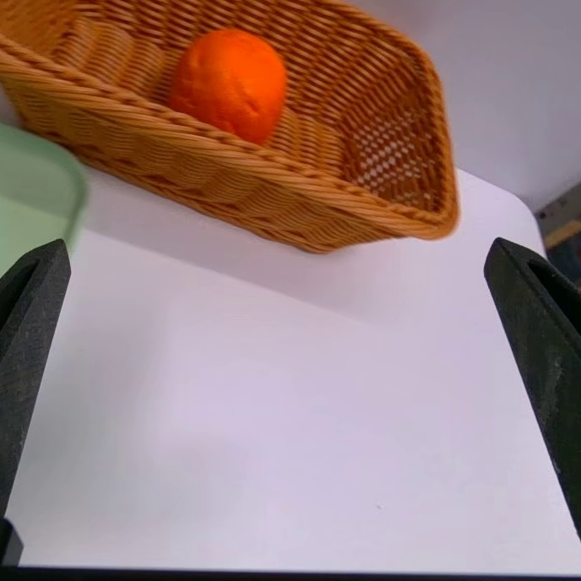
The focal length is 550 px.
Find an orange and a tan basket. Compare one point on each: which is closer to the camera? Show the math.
Orange: at (229, 85), depth ≈ 31.3 cm
Tan basket: at (78, 37), depth ≈ 37.3 cm
Comparison: 31.3 < 37.3
Closer to the camera: orange
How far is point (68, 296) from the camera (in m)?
0.292
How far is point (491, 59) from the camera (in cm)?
42.7
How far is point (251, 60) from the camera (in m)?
0.318
